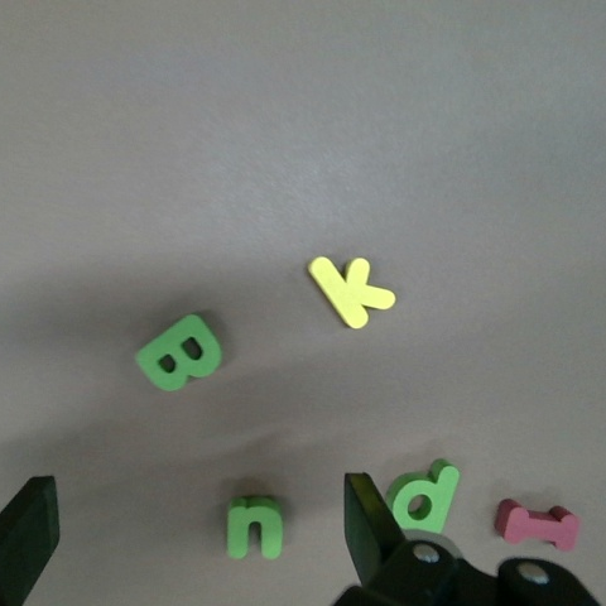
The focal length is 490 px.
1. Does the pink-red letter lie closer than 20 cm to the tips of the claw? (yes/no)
Yes.
